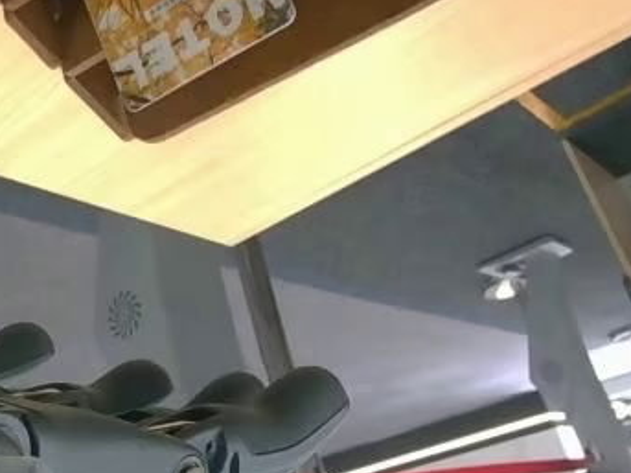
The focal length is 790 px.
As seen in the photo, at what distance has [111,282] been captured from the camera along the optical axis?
4.976 ft

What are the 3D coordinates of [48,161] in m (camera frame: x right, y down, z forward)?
(-0.167, -0.047, 0.475)

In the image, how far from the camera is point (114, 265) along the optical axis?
4.968 ft

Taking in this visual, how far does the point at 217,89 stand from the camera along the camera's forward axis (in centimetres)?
23.3

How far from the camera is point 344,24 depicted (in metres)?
0.22

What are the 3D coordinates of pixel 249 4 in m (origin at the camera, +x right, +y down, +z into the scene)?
(-0.018, -0.061, 0.207)

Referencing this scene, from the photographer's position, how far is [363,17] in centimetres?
22.2

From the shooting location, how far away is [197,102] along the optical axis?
0.771 feet

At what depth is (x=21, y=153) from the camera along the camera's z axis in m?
0.46

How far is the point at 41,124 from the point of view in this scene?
0.44 metres

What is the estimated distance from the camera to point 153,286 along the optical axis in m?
1.46
